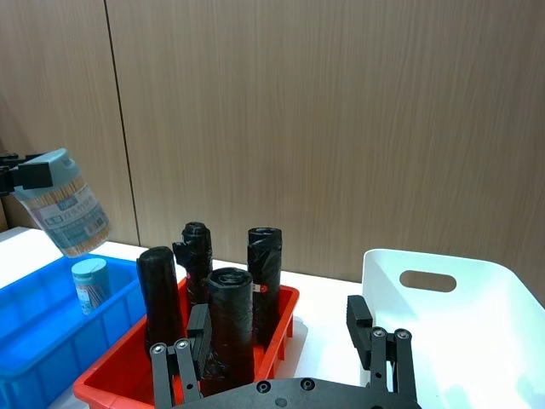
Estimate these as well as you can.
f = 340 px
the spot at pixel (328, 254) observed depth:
62.5 cm
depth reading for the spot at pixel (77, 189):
27.0 cm
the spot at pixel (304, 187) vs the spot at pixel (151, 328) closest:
The spot at pixel (151, 328)
